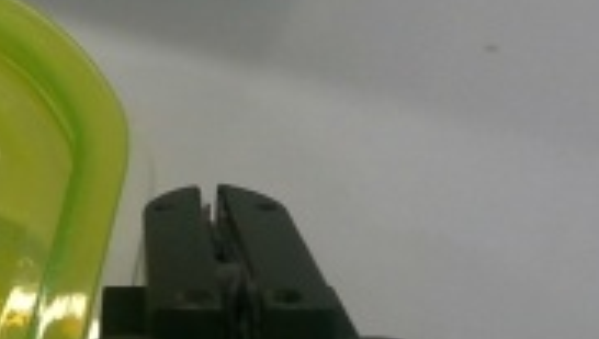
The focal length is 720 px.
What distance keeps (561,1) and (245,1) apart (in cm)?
8.3

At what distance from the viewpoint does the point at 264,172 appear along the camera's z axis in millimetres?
173

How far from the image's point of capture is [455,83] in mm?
192

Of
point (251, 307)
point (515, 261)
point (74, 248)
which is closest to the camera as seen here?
point (251, 307)

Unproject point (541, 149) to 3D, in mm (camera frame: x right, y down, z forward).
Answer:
(55, -4, 183)

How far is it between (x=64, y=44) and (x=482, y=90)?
0.10 metres

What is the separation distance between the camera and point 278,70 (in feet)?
0.62

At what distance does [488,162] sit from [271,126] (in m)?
0.05

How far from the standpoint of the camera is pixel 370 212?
0.17m

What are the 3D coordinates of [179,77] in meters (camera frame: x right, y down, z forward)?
(-0.031, -0.024, 0.185)

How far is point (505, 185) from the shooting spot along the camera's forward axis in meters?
0.18

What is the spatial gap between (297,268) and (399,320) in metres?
0.07

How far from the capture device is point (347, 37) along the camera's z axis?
0.20m

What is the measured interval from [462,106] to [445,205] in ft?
0.09

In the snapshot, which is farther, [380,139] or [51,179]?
[380,139]

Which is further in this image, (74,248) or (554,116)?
(554,116)

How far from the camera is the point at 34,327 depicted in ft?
0.43

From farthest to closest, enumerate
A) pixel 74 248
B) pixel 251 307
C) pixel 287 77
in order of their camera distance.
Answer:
pixel 287 77 > pixel 74 248 > pixel 251 307

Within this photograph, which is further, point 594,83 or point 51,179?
point 594,83

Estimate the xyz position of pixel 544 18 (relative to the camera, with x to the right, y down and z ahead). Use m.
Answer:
(0.062, -0.039, 0.205)

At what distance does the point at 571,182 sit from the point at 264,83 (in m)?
0.07

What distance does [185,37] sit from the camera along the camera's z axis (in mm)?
192

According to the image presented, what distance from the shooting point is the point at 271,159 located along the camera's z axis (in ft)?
0.57
